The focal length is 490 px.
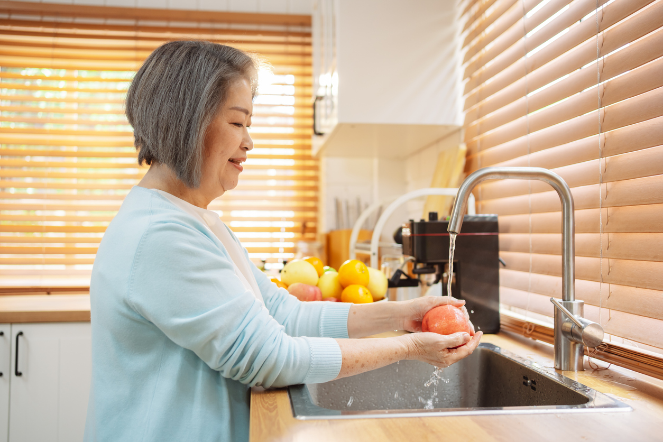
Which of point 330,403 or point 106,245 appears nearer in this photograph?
point 106,245

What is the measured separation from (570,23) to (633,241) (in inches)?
20.9

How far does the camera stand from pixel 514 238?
4.54 ft

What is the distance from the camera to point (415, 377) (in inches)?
44.7

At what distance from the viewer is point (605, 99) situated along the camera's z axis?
1.00m

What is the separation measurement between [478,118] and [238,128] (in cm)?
97

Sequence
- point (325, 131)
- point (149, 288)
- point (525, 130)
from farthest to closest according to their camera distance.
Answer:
point (325, 131)
point (525, 130)
point (149, 288)

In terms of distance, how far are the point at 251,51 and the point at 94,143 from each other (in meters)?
2.07

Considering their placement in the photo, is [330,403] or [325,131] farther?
[325,131]

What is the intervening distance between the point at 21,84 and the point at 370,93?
85.2 inches

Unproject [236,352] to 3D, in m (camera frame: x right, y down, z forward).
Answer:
(-0.14, 0.20, 0.72)

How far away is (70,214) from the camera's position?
2.72m

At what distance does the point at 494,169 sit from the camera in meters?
0.93

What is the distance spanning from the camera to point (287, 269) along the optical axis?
1.50m

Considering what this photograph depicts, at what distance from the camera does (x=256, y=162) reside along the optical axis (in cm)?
286

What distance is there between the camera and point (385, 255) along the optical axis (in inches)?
77.0

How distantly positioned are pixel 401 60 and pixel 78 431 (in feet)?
5.95

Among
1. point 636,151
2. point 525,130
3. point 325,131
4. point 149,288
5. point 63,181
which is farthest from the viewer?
point 63,181

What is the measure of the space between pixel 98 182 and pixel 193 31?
103 cm

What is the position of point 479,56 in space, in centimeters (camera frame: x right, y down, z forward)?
(48, -53, 157)

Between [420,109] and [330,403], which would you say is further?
[420,109]

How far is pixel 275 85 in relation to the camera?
290 cm

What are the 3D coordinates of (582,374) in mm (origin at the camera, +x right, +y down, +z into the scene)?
(478, 292, 922)
